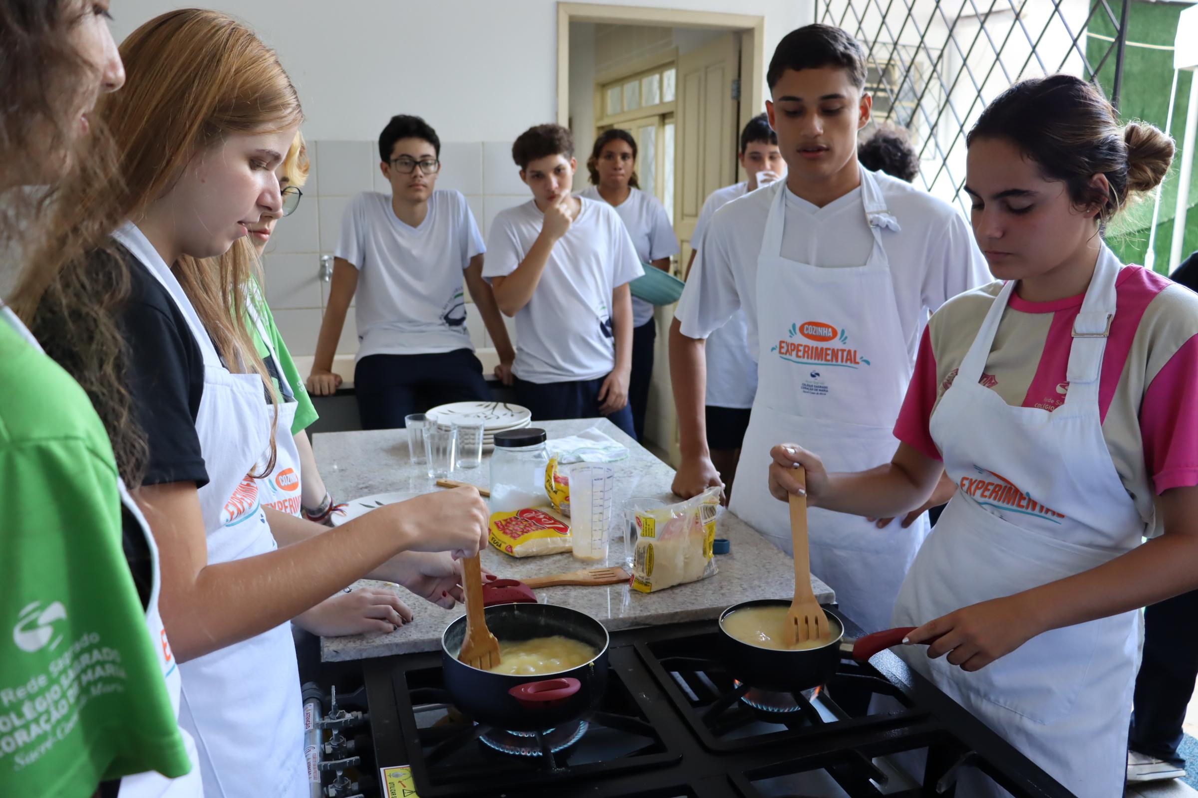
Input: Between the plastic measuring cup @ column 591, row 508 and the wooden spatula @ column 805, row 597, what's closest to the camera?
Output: The wooden spatula.
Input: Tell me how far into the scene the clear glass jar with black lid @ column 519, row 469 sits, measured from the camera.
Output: About 222.1 centimeters.
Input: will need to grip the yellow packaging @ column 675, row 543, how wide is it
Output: About 14.9 centimeters.
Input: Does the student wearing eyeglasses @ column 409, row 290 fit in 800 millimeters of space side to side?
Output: Yep.
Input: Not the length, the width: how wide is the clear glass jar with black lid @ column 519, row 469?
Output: About 9.5 centimeters.
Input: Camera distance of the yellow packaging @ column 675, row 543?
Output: About 186.1 centimeters.
